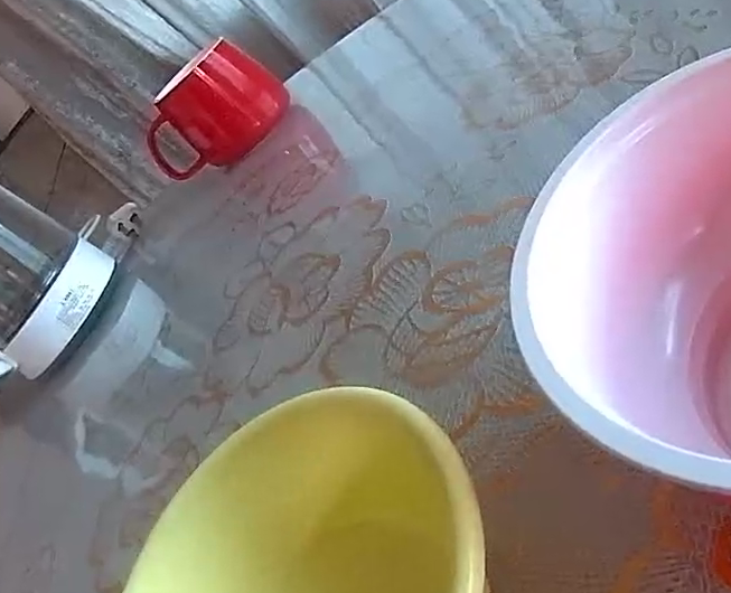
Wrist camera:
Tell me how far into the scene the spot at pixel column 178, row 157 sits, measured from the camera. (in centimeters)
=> About 59.5 centimeters.
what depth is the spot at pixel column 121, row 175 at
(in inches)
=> About 70.1 inches.
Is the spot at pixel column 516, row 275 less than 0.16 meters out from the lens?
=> Yes.
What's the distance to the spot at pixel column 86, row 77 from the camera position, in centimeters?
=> About 163.8 centimeters.
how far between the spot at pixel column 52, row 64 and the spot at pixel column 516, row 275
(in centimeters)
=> About 180.4 centimeters.
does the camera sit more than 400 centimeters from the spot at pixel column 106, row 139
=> No.
